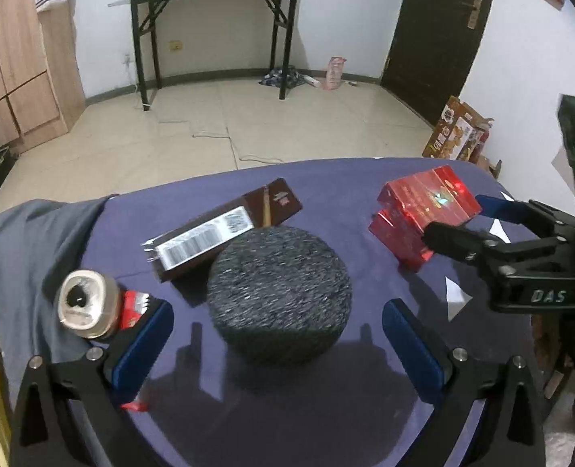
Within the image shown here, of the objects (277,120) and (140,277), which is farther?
(277,120)

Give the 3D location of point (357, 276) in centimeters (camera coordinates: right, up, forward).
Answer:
(5.5, -3.4, 18.7)

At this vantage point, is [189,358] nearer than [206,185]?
Yes

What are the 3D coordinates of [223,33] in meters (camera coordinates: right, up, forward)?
(-0.409, 1.337, 1.209)

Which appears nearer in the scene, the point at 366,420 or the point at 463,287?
the point at 366,420

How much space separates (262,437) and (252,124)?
124.7 cm

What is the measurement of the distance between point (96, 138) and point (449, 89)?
2.220 metres

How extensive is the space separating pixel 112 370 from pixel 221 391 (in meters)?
0.091

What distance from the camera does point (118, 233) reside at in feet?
0.570

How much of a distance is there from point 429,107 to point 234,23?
1.507 m

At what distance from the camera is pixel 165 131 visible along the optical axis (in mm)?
1048

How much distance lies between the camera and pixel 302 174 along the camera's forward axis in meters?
0.232

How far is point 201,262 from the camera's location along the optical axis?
0.143 m

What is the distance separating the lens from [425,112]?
1505 millimetres

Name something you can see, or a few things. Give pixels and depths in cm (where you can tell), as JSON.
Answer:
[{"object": "grey cloth", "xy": [32, 242]}, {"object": "red boxes", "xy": [420, 215]}, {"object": "small red pack", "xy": [133, 311], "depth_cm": 13.4}, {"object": "tape roll", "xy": [84, 304], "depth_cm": 11.2}, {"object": "barcode", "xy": [222, 233], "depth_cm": 14.9}]

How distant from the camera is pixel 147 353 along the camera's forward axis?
73 millimetres

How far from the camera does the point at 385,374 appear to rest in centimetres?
14.4

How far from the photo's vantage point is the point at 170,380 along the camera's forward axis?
121 mm
